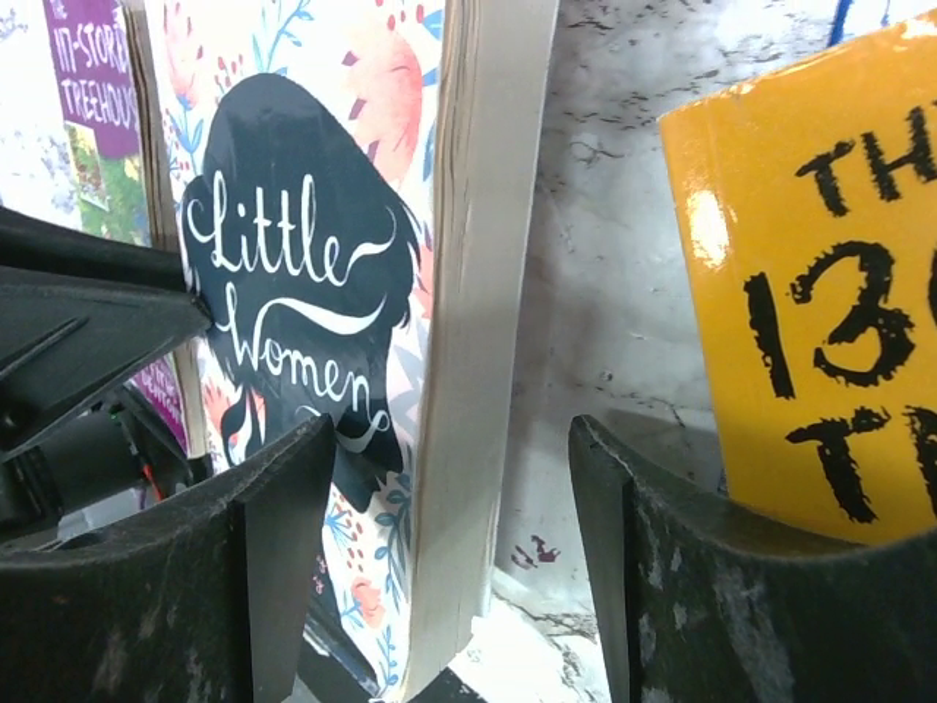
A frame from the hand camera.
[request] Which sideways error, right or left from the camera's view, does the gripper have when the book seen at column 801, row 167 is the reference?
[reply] Left.
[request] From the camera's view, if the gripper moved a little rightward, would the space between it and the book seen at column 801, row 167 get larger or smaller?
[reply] Smaller.
